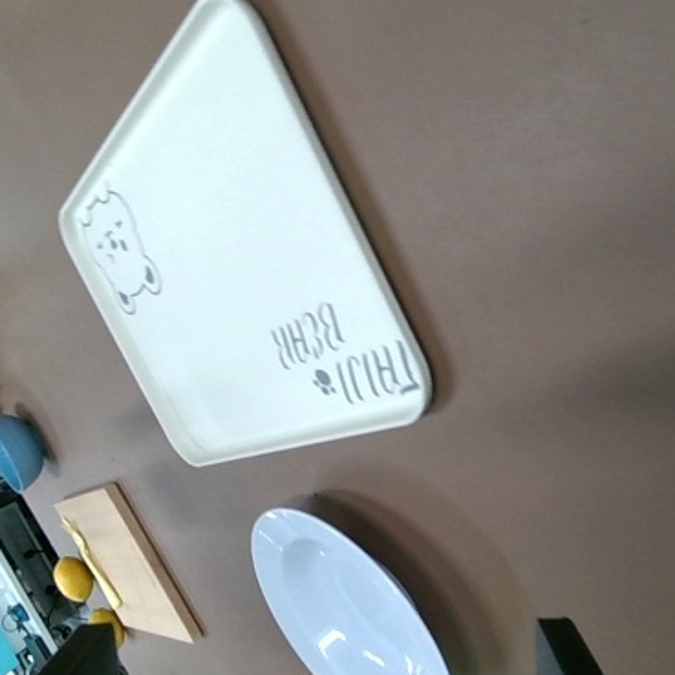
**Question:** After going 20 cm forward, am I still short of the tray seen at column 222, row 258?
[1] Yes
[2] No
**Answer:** [1] Yes

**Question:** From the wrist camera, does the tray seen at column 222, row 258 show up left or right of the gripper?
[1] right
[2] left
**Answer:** [2] left

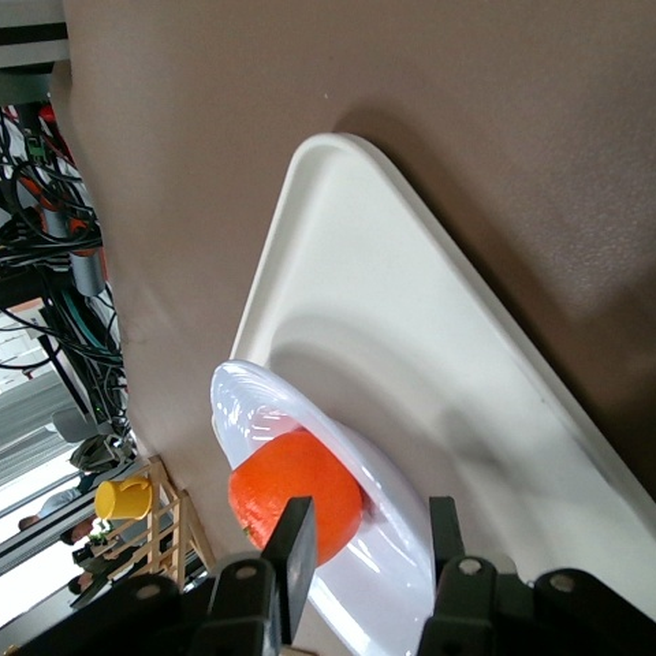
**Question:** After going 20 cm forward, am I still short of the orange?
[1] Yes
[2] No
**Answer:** [2] No

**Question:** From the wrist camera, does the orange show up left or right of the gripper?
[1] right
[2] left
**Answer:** [2] left

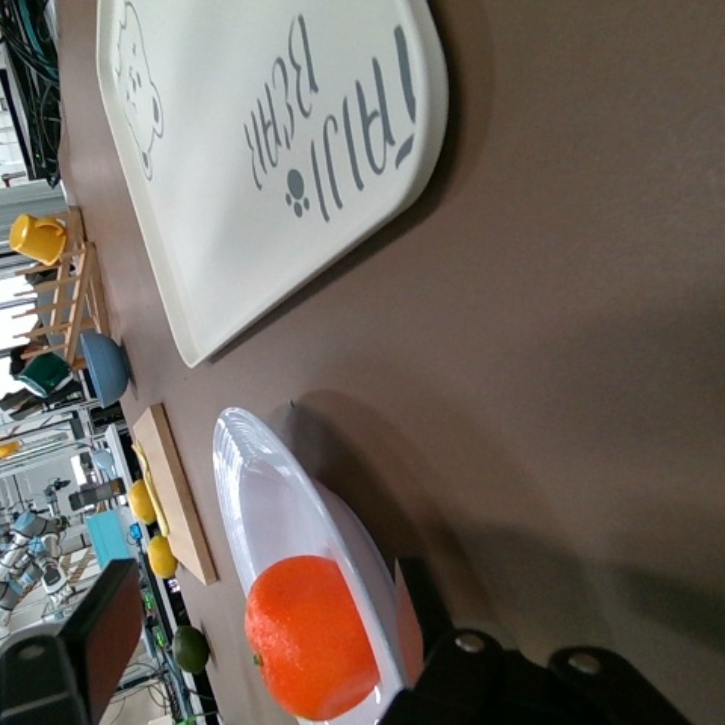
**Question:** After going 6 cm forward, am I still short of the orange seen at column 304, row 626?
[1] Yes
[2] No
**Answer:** [1] Yes

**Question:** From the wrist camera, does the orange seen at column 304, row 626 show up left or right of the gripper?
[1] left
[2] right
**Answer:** [2] right

